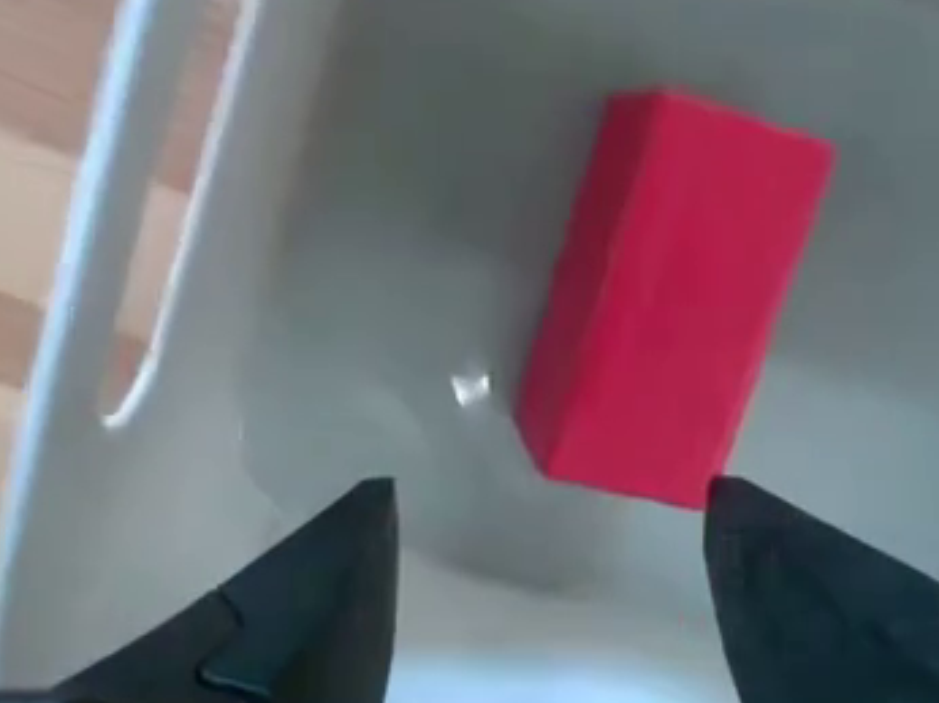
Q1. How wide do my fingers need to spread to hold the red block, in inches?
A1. Around 1.5 inches

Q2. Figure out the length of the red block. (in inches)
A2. Around 2.4 inches

